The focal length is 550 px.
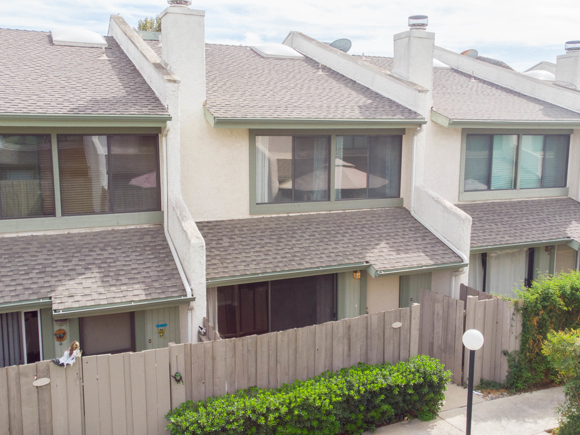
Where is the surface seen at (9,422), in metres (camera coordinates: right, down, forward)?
(-3.62, 2.64, 7.16)

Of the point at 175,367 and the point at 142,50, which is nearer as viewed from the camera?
the point at 175,367

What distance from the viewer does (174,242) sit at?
1036 cm

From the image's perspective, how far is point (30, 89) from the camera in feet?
34.8

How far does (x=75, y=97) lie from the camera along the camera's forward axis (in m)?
10.6

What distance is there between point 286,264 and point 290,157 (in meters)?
2.79

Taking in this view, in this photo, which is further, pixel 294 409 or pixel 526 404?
pixel 526 404

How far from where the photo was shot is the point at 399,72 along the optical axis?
14195 millimetres

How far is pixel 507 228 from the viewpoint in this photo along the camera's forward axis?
1330cm

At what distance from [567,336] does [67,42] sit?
1275 cm

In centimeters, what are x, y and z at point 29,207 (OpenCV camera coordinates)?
(-479, -19, 1020)

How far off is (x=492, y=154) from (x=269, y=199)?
6.32m

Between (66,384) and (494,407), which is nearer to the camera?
(66,384)

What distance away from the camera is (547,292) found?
395 inches

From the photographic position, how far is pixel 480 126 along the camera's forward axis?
13658 millimetres

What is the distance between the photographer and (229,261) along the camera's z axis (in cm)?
1046

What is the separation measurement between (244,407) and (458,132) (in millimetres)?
9266

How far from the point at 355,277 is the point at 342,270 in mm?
962

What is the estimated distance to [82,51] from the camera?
44.1 ft

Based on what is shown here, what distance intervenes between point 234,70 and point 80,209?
602cm

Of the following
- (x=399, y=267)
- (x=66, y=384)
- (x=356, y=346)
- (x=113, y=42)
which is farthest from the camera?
(x=113, y=42)

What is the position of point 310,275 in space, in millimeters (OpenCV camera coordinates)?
(426, 1185, 11168)

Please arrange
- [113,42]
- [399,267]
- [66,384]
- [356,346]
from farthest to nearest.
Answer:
[113,42]
[399,267]
[356,346]
[66,384]
